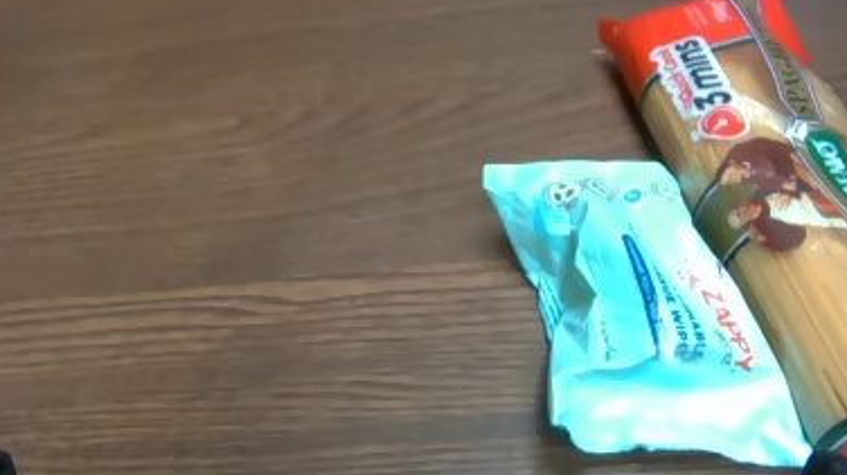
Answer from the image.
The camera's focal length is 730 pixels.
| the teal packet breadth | 2.7 inches |
